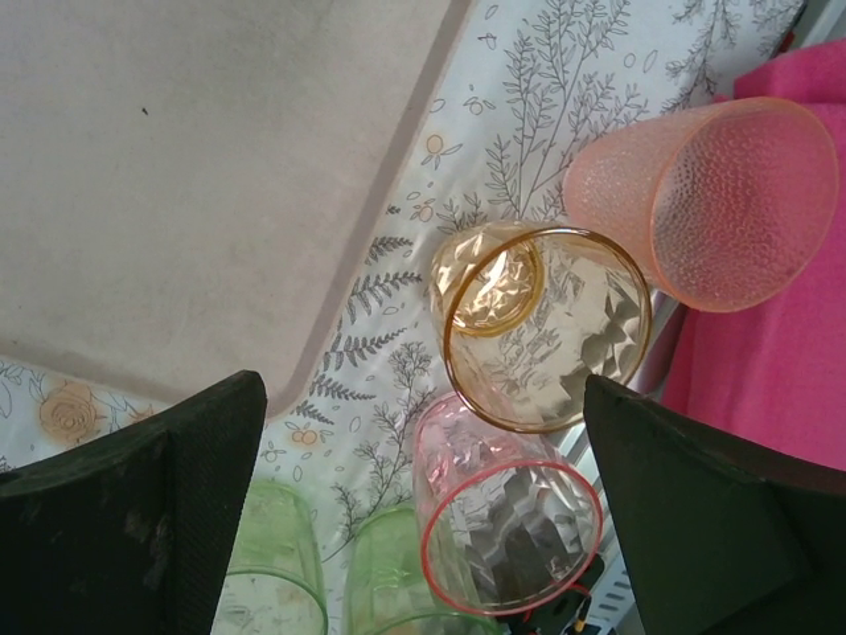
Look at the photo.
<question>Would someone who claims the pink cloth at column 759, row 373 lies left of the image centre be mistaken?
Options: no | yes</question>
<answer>yes</answer>
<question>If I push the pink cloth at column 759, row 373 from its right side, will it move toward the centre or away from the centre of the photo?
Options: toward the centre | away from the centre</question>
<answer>toward the centre</answer>
